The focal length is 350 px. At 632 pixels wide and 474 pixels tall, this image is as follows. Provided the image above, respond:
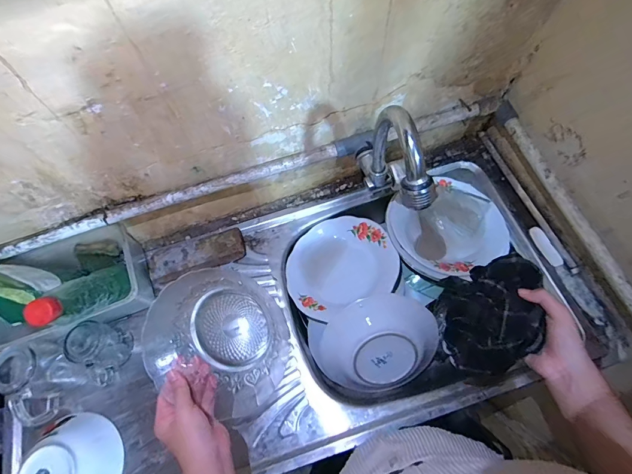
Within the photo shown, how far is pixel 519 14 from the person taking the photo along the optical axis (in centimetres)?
49.6

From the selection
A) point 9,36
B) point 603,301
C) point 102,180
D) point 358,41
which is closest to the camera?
point 9,36

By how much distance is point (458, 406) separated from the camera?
0.552 m

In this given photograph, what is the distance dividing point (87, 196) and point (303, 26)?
1.301ft

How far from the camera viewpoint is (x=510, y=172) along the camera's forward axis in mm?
701

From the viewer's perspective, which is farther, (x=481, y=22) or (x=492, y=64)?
(x=492, y=64)

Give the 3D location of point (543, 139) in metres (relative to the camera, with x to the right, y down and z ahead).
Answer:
(0.392, -0.167, 0.610)

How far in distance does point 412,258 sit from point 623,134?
1.095 feet

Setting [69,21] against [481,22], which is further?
[481,22]

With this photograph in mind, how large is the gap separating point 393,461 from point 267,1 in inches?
20.38

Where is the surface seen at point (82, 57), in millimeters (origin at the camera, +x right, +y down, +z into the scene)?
(-237, -183, 360)

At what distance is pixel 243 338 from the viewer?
1.673ft

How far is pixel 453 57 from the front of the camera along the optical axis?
20.91 inches

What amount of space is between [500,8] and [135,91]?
48.3 centimetres

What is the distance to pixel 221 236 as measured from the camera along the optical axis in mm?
663

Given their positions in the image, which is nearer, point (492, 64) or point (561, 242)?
point (492, 64)

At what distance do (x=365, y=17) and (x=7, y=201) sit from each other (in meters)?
0.541

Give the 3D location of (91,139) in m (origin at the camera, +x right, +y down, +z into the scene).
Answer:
(-0.287, -0.125, 0.453)

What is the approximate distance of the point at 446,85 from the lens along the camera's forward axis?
1.912 ft

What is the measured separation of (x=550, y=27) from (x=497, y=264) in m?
0.366

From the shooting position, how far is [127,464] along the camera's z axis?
554mm

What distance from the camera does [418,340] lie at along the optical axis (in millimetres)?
603

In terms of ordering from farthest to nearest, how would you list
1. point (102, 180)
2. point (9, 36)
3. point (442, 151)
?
point (442, 151) → point (102, 180) → point (9, 36)
